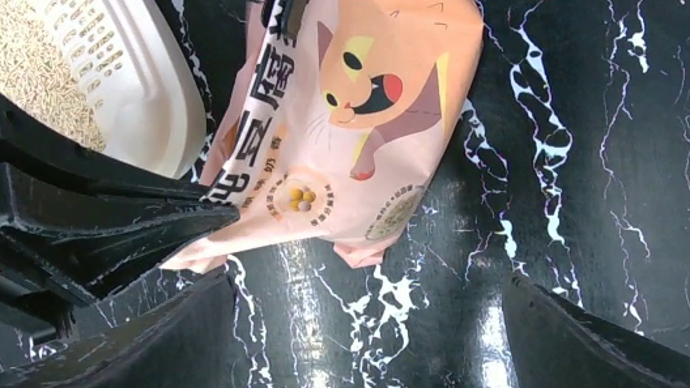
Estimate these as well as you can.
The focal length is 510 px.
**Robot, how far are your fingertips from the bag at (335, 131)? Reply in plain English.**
It's 16.1 cm.

